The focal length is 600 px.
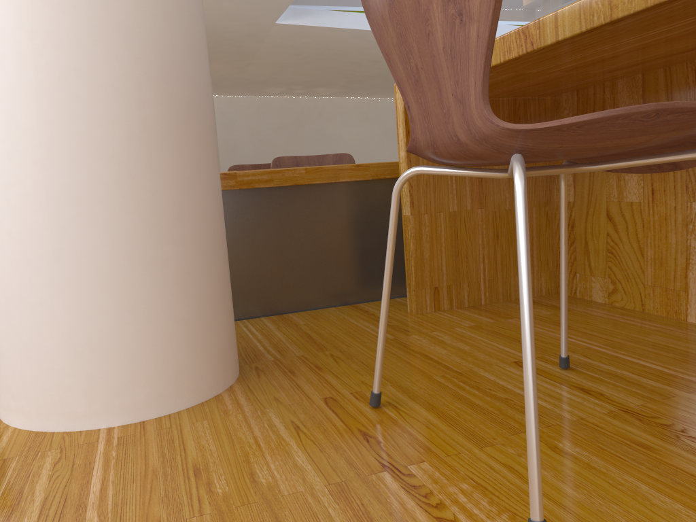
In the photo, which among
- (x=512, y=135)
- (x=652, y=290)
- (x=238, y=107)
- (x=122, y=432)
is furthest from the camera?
(x=238, y=107)

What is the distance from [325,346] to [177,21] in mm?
716

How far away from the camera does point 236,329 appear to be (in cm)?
157

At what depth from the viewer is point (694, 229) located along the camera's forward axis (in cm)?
128

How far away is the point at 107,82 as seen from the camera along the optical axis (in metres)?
0.90

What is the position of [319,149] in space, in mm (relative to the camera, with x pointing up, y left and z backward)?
(2383, 619, -12924)

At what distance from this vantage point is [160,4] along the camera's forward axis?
95cm

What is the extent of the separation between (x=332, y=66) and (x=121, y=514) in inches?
405

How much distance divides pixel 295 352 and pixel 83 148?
2.02 ft

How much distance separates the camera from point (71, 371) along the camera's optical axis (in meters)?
0.93

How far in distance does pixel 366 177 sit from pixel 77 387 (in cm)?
105

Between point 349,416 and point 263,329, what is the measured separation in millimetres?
666

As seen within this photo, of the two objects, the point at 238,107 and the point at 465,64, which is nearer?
the point at 465,64

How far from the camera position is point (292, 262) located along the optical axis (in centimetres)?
172

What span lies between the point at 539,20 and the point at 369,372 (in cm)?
68

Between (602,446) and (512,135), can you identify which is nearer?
(512,135)

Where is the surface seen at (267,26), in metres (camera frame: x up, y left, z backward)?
(3.12, 1.07, -8.04)

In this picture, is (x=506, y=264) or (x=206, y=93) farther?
(x=506, y=264)

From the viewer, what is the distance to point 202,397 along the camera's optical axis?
1036mm

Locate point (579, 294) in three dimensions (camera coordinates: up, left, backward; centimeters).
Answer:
(-9, -63, -164)

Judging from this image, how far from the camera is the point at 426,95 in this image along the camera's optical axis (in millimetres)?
737

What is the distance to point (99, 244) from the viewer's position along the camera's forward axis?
920mm

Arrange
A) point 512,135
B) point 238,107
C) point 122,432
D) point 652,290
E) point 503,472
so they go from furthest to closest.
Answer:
1. point 238,107
2. point 652,290
3. point 122,432
4. point 503,472
5. point 512,135
